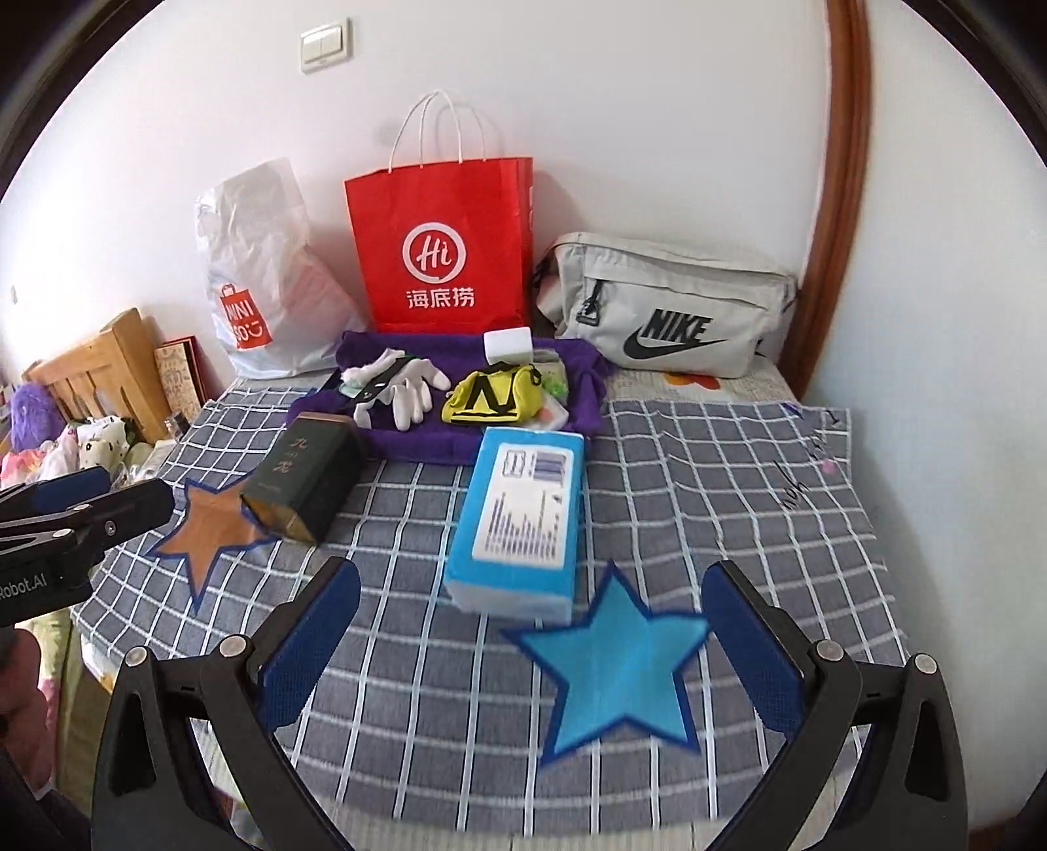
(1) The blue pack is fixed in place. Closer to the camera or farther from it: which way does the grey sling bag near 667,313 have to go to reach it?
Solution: closer
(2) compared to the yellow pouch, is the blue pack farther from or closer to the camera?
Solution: closer
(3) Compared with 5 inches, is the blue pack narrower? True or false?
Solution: true
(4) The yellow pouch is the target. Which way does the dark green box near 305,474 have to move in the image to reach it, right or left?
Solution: right
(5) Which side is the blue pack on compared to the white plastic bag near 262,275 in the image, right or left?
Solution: right
